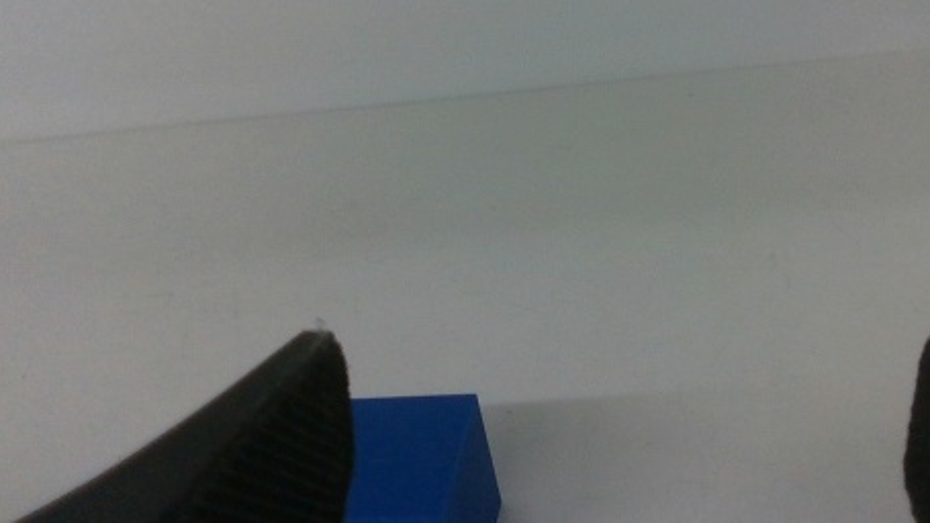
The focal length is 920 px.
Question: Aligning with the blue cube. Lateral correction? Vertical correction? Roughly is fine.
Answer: 5 centimeters to the left and 11 centimeters down

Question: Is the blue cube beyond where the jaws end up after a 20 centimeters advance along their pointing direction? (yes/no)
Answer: no

